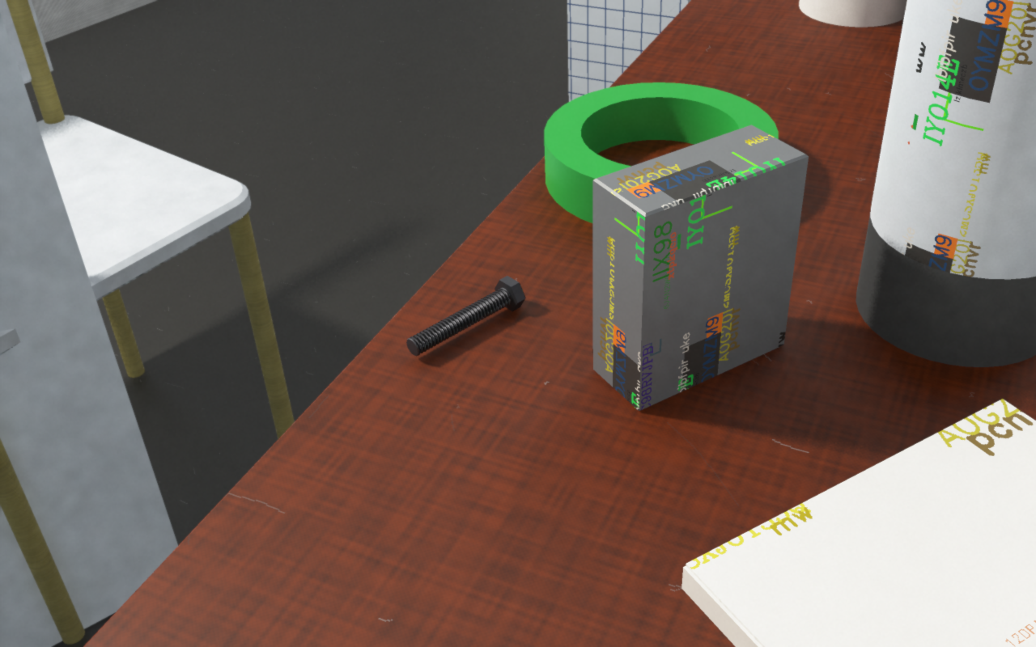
From where this photo was taken, how far away is the box seen at column 694, row 262? (Unit: cm) Leave out the unit.
37.0

From where this photo was taken, how far away is the bolt seen at column 469, row 315? (Unit: cm) Leave out the unit.
43.3

From where this photo was taken, how far away is the point at column 988, row 57? (Unit: cm) Leave out the unit.
34.3

From where this photo was taken, how far away is the point at column 1023, row 279? (Unit: cm) Leave out the unit.
38.5

From where this photo was taken, how far away is the point at column 575, row 1? (Unit: cm) Leave out the unit.
208.3

From where this photo was taken, how far away is the point at column 789, row 612? (Unit: cm) Leave out the unit.
30.8

Tell me by how much the point at column 536, row 141 is farther from the camera than the point at column 956, row 572. (Unit: cm) Leave out the unit.
210.3

